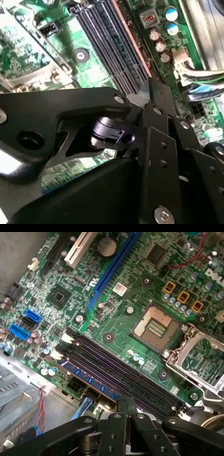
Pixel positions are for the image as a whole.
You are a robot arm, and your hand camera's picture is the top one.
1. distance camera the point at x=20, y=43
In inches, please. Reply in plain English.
From the lens, the point at x=20, y=43 is about 8 inches away.
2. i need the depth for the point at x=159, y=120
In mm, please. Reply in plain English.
The point at x=159, y=120 appears at a camera distance of 117 millimeters.
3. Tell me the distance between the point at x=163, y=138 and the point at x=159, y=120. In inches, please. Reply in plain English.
The estimated distance from the point at x=159, y=120 to the point at x=163, y=138 is 1 inch.
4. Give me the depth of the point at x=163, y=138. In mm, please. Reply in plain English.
The z-distance from the camera to the point at x=163, y=138 is 95 millimeters.
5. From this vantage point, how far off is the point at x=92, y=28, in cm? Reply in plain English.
The point at x=92, y=28 is at a depth of 18 centimeters.
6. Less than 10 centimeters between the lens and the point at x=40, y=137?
Yep
